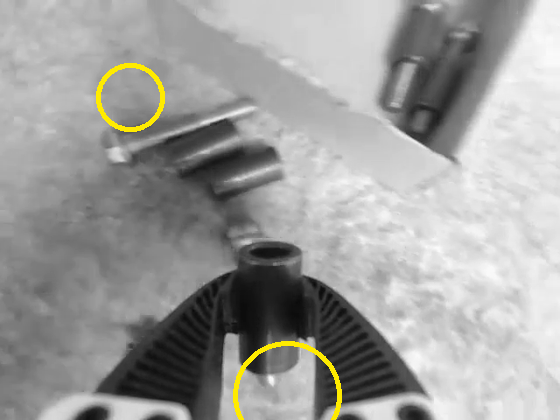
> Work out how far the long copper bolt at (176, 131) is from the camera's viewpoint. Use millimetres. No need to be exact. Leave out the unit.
191
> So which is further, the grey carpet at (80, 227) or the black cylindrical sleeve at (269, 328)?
grey carpet
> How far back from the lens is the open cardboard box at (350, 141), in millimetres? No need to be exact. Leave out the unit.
187
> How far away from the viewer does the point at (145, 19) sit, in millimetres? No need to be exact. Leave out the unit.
211
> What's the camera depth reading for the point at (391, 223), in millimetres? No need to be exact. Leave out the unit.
204
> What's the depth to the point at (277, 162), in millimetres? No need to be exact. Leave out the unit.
187
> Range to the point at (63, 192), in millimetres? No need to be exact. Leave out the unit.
183
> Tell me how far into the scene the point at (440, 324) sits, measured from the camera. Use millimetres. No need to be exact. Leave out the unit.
194
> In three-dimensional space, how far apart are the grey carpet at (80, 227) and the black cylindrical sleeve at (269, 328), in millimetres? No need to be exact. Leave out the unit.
114
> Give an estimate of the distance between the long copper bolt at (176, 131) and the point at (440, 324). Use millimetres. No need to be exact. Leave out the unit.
159
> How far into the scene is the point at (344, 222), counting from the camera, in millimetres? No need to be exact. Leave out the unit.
200
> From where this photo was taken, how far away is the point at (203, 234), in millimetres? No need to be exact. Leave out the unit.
187
